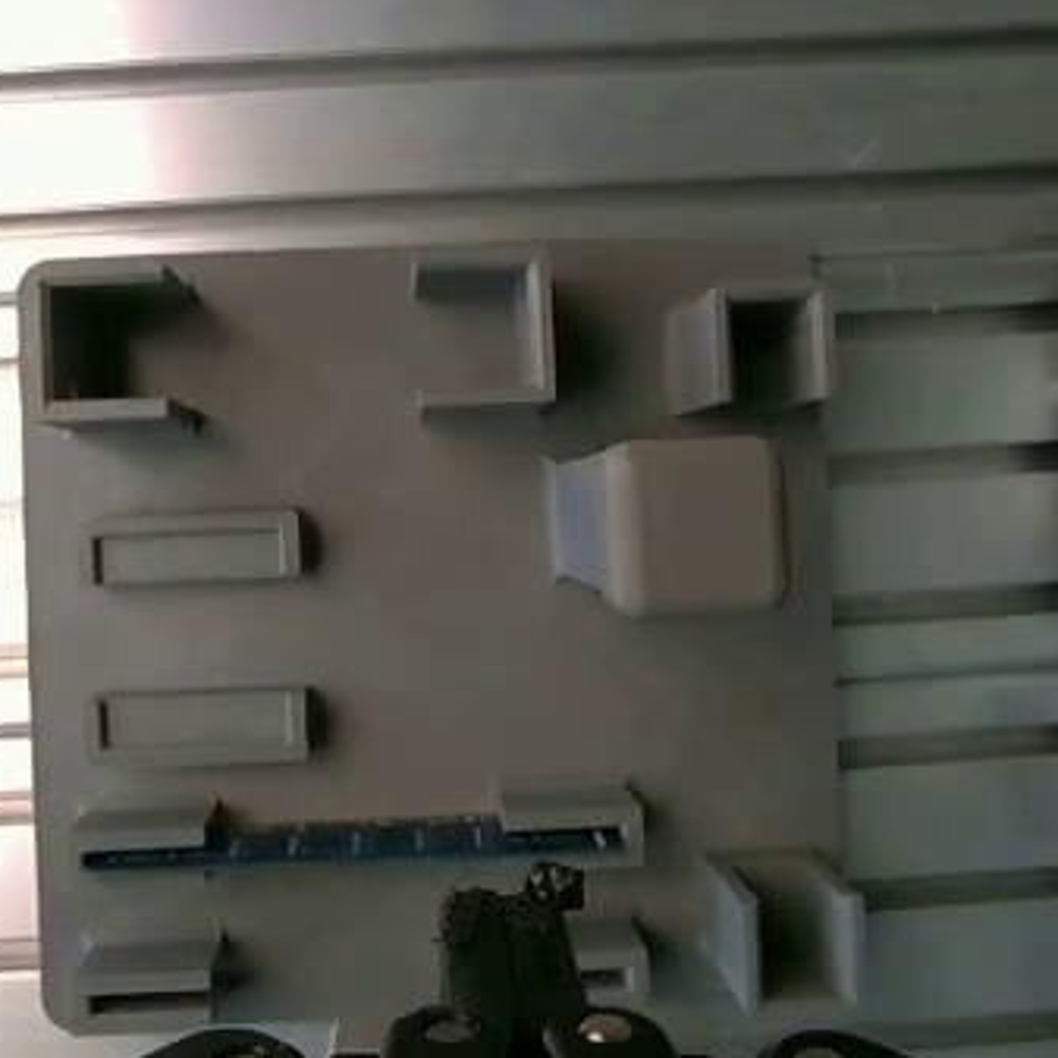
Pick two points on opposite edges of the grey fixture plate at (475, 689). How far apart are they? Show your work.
Actual size ≈ 21.6 cm
Edge pixels: (33, 666), (830, 641)
Apparent size = √((830 - 33)² + (666 - 641)²) = 797 px
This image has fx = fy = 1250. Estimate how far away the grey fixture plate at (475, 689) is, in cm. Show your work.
Depth = focal length × actual size / apparent size = 1250 × 21.6 / 797 = 33.9 cm
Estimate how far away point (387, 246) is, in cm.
33.8
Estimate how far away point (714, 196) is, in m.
0.348
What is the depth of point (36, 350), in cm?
30.0
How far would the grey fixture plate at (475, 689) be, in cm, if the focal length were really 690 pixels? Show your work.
Depth = focal length × actual size / apparent size = 690 × 21.6 / 797 = 18.7 cm
